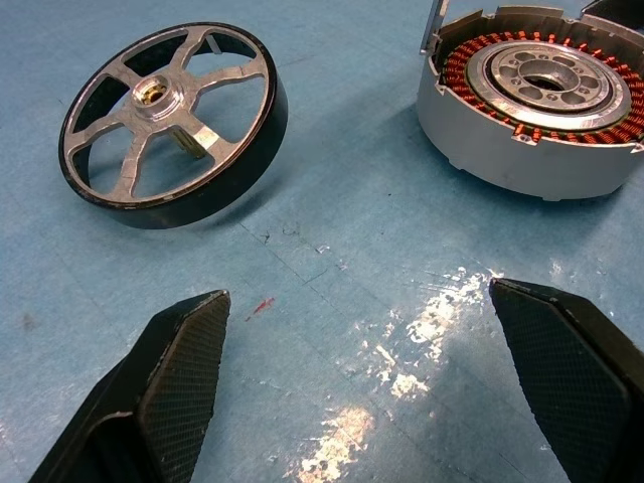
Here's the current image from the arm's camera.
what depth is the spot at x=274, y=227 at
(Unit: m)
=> Close to 0.130 meters.
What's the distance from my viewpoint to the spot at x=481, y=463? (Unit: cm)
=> It's 9.6 centimeters away.
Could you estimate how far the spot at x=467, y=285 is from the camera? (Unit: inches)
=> Its depth is about 4.8 inches.
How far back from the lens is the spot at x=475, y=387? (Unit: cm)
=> It's about 10.6 centimeters away.
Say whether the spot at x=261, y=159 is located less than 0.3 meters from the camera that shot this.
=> Yep.
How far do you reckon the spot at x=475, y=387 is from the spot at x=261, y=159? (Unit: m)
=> Roughly 0.090 meters.
